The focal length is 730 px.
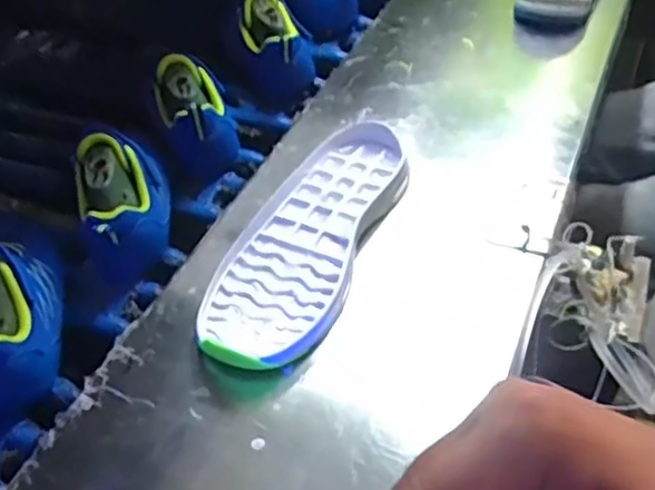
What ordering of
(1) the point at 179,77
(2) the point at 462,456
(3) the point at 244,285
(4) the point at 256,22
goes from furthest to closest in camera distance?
(4) the point at 256,22 → (1) the point at 179,77 → (3) the point at 244,285 → (2) the point at 462,456

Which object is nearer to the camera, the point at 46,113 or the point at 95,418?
the point at 95,418

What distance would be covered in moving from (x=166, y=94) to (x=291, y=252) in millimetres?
215

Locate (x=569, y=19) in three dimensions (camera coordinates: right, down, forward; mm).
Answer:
(237, -221, 720)

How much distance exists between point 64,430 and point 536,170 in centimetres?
39.8

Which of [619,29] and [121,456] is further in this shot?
[619,29]

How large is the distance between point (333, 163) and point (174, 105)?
0.15m

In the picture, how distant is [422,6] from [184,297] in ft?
1.52

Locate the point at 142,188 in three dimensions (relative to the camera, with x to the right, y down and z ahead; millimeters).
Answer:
(-144, -44, 561)

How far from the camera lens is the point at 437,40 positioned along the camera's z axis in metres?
0.73

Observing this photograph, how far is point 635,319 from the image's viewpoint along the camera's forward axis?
53.7 cm

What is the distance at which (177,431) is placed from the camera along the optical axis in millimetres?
423

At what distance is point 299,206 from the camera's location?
0.55 m

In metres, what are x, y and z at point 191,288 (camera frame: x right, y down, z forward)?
(-0.096, 0.031, 0.512)

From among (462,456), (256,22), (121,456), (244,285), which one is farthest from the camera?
(256,22)

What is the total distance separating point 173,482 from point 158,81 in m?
0.37

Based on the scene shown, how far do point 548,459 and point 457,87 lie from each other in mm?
498

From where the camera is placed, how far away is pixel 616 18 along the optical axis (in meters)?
0.76

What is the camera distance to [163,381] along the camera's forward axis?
17.68 inches

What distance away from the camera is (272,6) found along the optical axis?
711mm

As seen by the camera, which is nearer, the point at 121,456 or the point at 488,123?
the point at 121,456

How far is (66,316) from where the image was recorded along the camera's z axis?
0.54 m

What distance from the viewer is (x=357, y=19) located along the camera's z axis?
0.82 metres
